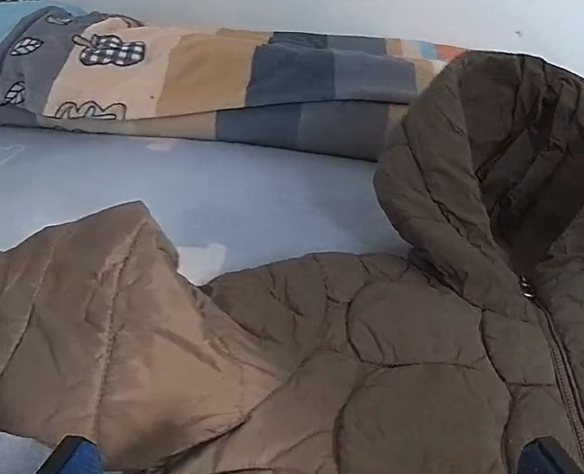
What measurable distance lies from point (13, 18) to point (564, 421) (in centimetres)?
83.7

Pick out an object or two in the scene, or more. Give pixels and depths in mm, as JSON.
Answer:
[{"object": "bed", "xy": [233, 210], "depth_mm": 514}, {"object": "long patchwork bolster", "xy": [171, 82], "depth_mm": 639}]

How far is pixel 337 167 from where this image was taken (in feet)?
2.110

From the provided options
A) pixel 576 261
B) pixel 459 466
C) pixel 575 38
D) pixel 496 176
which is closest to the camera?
pixel 459 466

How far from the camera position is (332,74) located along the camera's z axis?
641 mm

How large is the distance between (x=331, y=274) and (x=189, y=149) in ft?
1.165

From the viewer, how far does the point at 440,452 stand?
0.765 ft

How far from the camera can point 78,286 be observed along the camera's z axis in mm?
273

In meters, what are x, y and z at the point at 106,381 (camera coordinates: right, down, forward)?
(-0.093, 0.070, 0.226)

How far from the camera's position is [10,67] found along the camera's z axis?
583 mm

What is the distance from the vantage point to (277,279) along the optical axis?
366 millimetres

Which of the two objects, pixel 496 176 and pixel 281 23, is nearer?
pixel 496 176

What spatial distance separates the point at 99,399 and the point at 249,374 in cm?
8.3

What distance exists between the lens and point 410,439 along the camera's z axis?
0.240 metres

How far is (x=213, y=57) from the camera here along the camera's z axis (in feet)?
2.131

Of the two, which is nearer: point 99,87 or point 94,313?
point 94,313

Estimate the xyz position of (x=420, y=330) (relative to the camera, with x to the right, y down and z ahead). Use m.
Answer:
(0.087, 0.062, 0.324)

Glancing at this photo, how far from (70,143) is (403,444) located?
609mm
